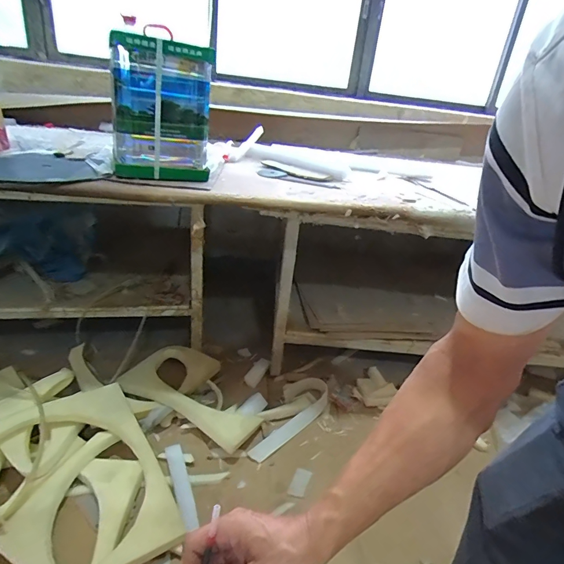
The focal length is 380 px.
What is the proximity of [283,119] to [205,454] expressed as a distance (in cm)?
190.3

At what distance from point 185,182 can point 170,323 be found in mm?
933

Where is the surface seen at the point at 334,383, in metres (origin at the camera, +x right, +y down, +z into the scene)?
(0.228, 0.435, 1.646)

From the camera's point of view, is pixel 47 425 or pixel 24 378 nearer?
pixel 47 425

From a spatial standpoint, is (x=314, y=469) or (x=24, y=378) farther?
(x=24, y=378)

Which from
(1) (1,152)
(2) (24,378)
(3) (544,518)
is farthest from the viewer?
(2) (24,378)

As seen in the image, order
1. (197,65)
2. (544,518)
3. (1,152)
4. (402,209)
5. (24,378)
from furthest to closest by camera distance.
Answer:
(24,378)
(1,152)
(402,209)
(197,65)
(544,518)

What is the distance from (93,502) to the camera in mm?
1097

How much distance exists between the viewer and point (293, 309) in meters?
1.53

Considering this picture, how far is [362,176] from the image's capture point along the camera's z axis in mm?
1418

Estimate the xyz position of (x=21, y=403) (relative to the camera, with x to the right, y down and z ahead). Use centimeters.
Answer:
(-77.2, 36.2, 113.5)

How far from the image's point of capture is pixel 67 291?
60.62 inches

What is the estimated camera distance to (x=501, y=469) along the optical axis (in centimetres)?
51.7

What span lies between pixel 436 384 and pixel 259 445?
105.7cm

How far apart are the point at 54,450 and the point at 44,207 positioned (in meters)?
0.89

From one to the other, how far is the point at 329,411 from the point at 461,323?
1.19 m

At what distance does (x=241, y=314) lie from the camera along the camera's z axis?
2349 millimetres

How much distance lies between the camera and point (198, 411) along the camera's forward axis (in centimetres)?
134.2

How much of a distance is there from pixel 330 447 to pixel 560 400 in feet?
3.24

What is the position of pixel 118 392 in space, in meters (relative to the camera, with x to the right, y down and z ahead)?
(-0.532, 0.362, 1.250)

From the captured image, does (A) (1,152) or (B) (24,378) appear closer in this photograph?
(A) (1,152)

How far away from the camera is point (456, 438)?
358mm

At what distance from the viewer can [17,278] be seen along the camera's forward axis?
1593 millimetres
